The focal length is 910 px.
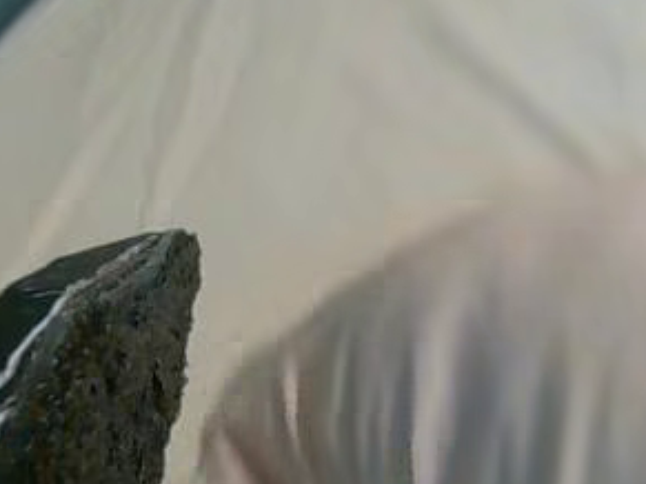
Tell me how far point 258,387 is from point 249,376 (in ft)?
0.060

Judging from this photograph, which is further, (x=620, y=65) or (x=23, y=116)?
(x=620, y=65)

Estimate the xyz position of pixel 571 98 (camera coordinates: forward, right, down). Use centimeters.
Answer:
(54.2, 15.1, -8.6)

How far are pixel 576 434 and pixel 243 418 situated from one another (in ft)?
0.503

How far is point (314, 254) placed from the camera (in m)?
0.417

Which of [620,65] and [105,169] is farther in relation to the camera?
[620,65]

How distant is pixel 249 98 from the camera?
50.4 cm

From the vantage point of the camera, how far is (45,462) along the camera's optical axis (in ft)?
0.236

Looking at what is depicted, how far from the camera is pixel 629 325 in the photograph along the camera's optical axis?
21.3 cm

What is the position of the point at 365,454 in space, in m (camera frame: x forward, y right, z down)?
(0.258, 0.012, 0.059)

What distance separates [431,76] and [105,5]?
20.0 centimetres

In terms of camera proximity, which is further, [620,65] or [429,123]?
[620,65]

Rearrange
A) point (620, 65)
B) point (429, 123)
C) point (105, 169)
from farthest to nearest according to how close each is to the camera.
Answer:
point (620, 65) > point (429, 123) > point (105, 169)

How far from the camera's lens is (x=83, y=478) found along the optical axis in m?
0.079

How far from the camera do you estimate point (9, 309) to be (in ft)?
0.265

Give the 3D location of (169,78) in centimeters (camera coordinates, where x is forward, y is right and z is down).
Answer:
(50.7, -8.4, -8.9)

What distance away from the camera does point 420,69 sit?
21.56 inches

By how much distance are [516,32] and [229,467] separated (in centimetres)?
38.3

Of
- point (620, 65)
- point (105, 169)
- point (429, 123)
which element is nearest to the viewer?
point (105, 169)

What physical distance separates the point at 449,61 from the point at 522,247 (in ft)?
1.084

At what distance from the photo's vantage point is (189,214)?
1.404 feet

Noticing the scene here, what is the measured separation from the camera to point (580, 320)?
22.0 cm

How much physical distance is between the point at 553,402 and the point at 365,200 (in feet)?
0.819
